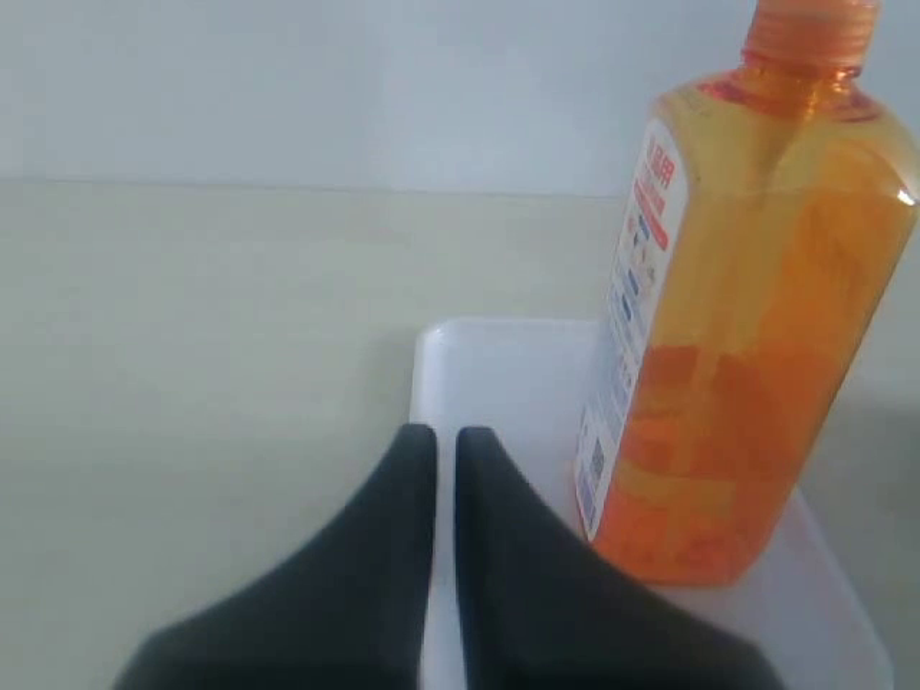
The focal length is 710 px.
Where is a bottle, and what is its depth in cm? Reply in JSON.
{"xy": [771, 209], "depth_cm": 22.5}
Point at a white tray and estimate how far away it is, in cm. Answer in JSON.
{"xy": [509, 377], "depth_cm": 46.0}
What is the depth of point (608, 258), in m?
0.607
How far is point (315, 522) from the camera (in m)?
0.356
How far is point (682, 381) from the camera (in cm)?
26.7
